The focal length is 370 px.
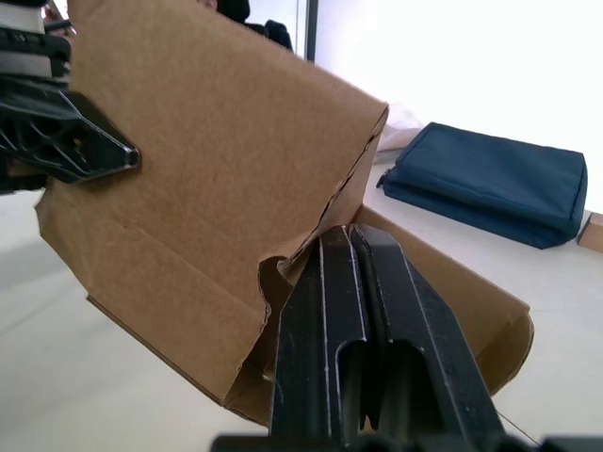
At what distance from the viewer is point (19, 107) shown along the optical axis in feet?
0.394

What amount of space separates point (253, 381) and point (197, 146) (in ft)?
0.221

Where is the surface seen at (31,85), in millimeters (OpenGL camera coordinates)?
(-91, 46, -125)

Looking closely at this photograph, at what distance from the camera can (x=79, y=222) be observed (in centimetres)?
12.5

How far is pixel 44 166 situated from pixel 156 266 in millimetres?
56

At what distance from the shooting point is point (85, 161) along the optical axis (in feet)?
0.366

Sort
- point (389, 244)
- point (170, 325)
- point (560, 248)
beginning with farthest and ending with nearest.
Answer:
point (560, 248)
point (170, 325)
point (389, 244)

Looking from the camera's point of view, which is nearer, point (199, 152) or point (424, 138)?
point (199, 152)

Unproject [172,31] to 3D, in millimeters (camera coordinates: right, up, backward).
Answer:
(-33, 49, -95)

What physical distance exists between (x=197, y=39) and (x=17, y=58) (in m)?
0.091

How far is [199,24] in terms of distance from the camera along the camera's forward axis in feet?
0.301

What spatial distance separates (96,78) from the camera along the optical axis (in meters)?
0.111

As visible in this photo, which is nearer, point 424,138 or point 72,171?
point 72,171

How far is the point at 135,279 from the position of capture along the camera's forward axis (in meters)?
0.111

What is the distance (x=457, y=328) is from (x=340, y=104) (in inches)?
2.00

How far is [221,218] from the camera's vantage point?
0.309 feet

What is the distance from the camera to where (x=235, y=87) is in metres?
0.088

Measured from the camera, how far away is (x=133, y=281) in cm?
11.1

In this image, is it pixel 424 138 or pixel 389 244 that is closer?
pixel 389 244

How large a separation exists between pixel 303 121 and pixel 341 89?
0.011 m

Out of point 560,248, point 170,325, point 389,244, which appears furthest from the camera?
point 560,248

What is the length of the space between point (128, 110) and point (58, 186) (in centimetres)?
4.8

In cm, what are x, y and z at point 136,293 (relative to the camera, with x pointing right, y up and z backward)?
(-4.9, -2.2, -11.1)
